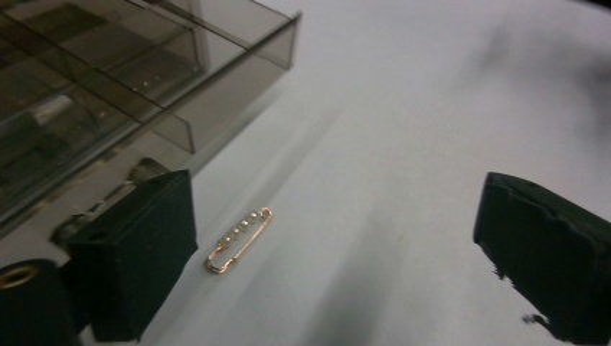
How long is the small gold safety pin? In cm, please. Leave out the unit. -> 3.8
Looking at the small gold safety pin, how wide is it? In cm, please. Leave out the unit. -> 1.1
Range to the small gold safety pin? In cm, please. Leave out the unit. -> 15.0
